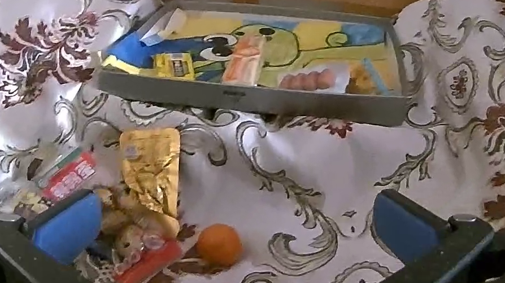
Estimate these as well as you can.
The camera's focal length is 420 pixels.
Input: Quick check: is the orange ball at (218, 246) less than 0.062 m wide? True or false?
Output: true
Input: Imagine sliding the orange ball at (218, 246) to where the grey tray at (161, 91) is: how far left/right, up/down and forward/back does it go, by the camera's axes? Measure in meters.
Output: 0.068 left, 0.121 up and 0.150 forward
